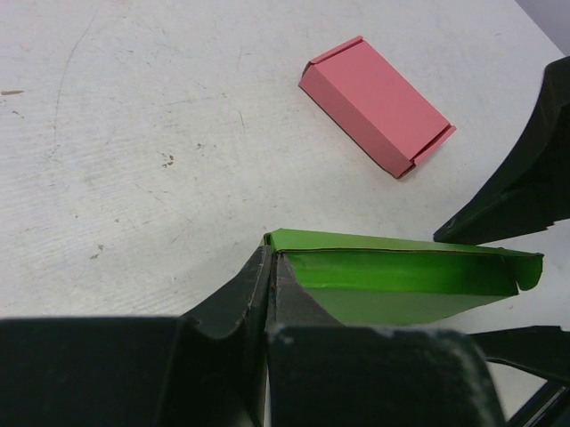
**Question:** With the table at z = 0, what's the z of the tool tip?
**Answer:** 8.4 centimetres

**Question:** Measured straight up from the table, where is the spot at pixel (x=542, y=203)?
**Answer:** 12.8 centimetres

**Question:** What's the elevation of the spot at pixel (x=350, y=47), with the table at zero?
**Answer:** 2.2 centimetres

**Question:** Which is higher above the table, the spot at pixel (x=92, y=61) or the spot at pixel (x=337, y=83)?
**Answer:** The spot at pixel (x=337, y=83)

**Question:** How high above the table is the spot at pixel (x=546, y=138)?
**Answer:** 15.4 centimetres

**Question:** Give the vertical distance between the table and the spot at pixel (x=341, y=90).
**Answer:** 2.4 centimetres

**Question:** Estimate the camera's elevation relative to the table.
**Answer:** 22.0 centimetres

